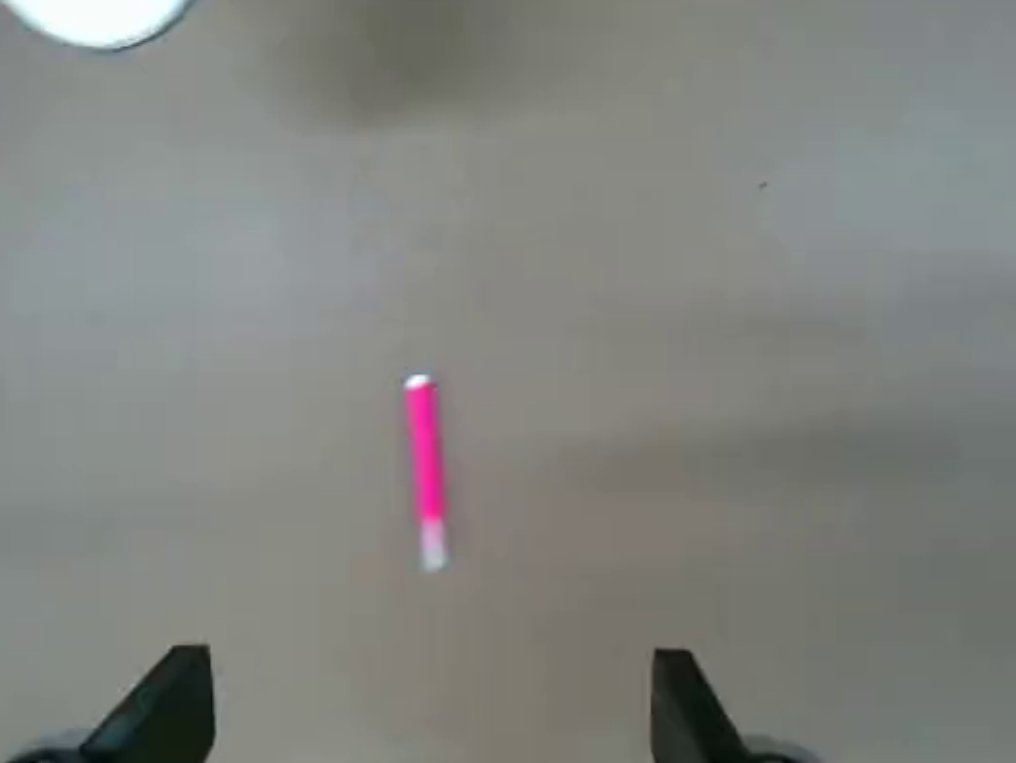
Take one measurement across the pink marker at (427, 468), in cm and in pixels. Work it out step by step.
Actual size ≈ 13.7 cm
Edges: (418, 375), (437, 571)
Size in pixels = √((437 − 418)² + (571 − 375)²) = 197 px
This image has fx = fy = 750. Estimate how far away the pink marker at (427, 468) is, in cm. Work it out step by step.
Distance from the camera = focal length × actual size ÷ size in pixels = 750 × 13.7 ÷ 197 = 52.2 cm
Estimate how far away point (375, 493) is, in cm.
52.0
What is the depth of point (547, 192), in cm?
47.9
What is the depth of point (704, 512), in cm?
51.2
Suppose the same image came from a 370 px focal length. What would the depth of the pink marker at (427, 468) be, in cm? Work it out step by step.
Distance from the camera = focal length × actual size ÷ size in pixels = 370 × 13.7 ÷ 197 = 25.7 cm
